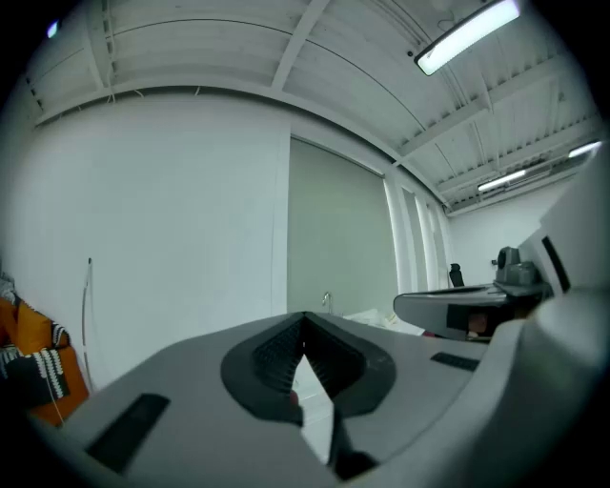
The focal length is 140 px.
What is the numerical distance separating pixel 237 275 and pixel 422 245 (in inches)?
110.43

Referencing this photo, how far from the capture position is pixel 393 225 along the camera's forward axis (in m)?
1.809

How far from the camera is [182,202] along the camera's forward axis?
0.652m

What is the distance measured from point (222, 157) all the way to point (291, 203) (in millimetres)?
618

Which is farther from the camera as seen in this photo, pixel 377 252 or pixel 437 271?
pixel 437 271

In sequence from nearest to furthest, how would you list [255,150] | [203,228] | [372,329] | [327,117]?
[372,329], [203,228], [255,150], [327,117]

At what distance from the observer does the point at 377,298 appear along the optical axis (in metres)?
1.421

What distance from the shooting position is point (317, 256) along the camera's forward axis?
3.898 feet

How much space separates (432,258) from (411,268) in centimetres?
111.1

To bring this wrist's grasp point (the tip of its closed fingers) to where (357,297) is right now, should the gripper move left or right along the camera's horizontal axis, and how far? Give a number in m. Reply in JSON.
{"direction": "right", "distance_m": 0.499}

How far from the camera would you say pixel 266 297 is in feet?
2.499

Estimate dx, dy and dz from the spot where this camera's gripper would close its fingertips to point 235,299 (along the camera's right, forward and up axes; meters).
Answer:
(-0.375, 0.580, -0.244)

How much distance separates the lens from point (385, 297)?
4.849 ft

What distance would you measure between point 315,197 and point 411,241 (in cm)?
143.6

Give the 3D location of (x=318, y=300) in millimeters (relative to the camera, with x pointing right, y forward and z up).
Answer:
(109, 1114, -462)

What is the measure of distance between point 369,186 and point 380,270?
1089 mm

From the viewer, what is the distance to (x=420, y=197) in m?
2.378

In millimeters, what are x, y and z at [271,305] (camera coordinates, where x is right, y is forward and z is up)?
(-193, 764, -350)

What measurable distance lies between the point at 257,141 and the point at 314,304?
1347mm

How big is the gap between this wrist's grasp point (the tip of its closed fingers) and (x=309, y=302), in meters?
1.049

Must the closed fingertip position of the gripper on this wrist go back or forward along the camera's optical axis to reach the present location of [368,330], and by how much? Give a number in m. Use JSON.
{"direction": "back", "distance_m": 0.033}

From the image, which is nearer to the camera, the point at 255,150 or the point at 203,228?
the point at 203,228

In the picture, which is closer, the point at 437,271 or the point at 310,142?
the point at 310,142

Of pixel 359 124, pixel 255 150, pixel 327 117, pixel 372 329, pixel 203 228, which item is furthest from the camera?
pixel 359 124

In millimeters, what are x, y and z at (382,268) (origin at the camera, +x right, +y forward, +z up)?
(897, 1541, -287)

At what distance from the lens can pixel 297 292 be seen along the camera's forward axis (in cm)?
105.3

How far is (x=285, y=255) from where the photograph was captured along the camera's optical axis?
0.861 metres
